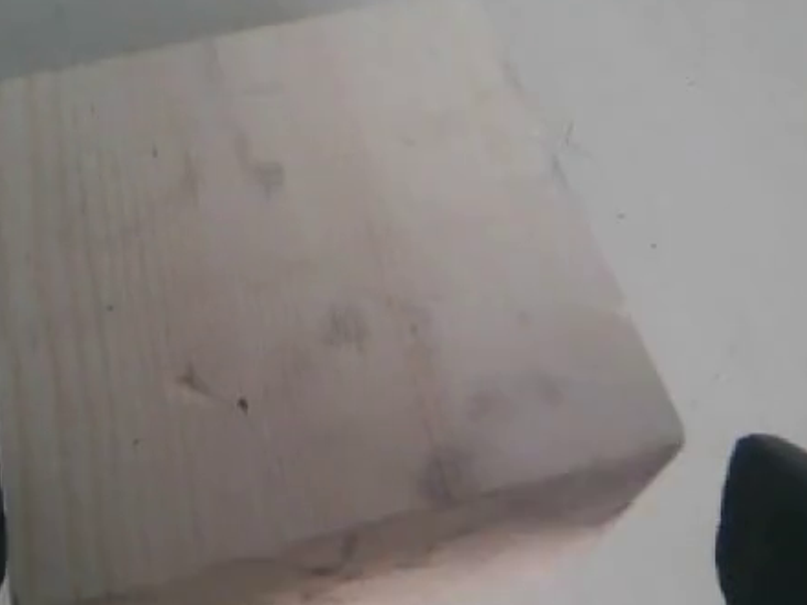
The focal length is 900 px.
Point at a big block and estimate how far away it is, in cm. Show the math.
Position in the image: (310, 303)
Edge pixels: (0, 398), (610, 270)
Span in the image = sqrt((610 - 0)^2 + (398 - 270)^2) = 623 px
Physical span: about 8.0 cm
Depth = focal length * physical span / span in the image = 900 * 8.0 / 623 = 11.6 cm
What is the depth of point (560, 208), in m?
0.12
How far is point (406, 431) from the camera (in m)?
0.11
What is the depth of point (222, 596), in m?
0.12
